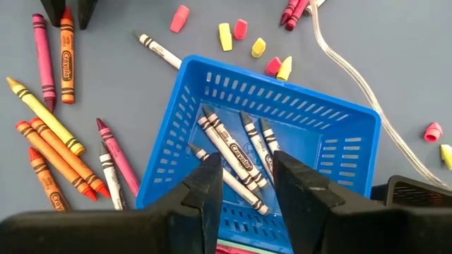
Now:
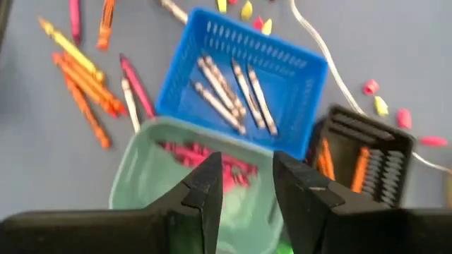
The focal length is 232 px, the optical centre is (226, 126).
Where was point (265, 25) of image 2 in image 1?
[284, 65]
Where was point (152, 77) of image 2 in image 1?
[141, 144]
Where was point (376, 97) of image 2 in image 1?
[443, 145]
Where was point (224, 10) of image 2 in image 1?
[229, 49]
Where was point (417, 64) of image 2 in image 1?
out of view
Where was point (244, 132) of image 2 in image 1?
[265, 212]
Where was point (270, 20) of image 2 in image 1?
[289, 57]
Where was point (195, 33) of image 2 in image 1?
[192, 84]
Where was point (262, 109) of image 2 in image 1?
hidden
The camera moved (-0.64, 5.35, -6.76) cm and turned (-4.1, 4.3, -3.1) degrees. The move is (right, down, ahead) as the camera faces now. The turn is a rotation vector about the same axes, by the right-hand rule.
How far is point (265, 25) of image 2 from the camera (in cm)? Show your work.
Match in image 1: (284, 65)
Lens distortion: small
With the camera's turn undone = (284, 65) rotated by (4.1, -4.3, 3.1) degrees = (270, 51)
Parallax in y = 51 - 25 = 26 px
Pixels from centre = 51 - 126 = -75 px
Depth = (focal length * move down - pixels from centre * move ahead) / parallax = (232 * 5.35 - (-75) * (-6.76)) / 26 = (1241.2 - 507) / 26 = 734.2 / 26 = 28.2 cm
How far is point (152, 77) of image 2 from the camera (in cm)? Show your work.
Match in image 1: (141, 144)
Lens distortion: small
With the camera's turn undone = (141, 144) rotated by (4.1, -4.3, 3.1) degrees = (120, 122)
Parallax in y = 122 - 77 = 45 px
Pixels from centre = 122 - 126 = -4 px
Depth = (focal length * move down - pixels from centre * move ahead) / parallax = (232 * 5.35 - (-4) * (-6.76)) / 45 = (1241.2 - 27.04) / 45 = 1214.16 / 45 = 27.0 cm
